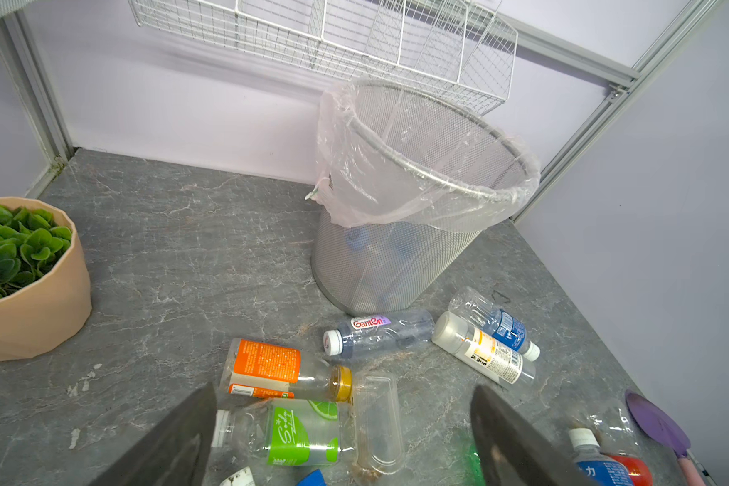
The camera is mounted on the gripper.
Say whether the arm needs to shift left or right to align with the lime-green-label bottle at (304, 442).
left

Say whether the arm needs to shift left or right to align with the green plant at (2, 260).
left

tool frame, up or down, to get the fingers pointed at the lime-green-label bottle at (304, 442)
down

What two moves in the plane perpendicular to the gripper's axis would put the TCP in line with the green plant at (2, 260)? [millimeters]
left by 315 millimeters, then down by 44 millimeters

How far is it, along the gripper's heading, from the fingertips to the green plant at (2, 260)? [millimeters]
~175 millimeters

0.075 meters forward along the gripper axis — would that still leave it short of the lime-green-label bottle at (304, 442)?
yes

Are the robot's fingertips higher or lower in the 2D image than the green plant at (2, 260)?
lower

